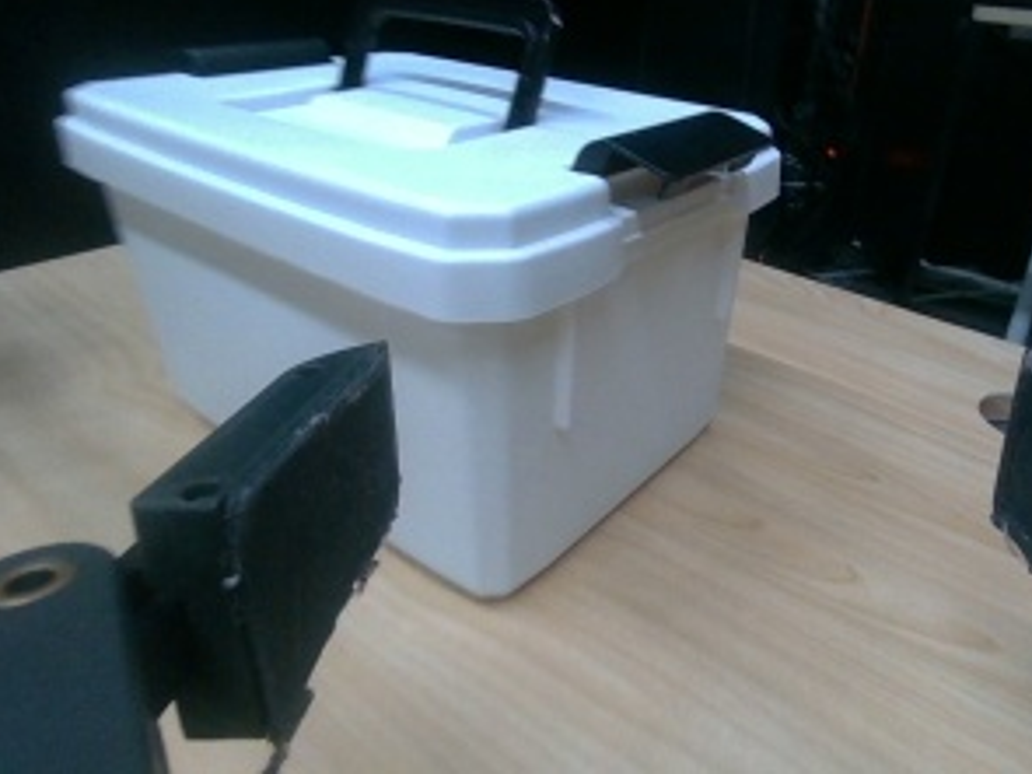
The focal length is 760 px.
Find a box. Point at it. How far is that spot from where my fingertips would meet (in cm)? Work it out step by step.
Where the fingertips would meet: at (681, 397), depth ≈ 11.2 cm
Box: at (407, 285), depth ≈ 19.8 cm
Ahead = object depth − fingertip depth = 19.8 − 11.2 = 8.6 cm
Right of the fingertips ≈ -6.4 cm
Down from the fingertips ≈ -2.4 cm
Total distance = √(ahead² + right² + down²) = √(8.6² + (-6.4)² + (-2.4)²) = 11.0 cm
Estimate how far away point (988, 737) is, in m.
0.23
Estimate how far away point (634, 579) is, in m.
0.28
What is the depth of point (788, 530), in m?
0.31
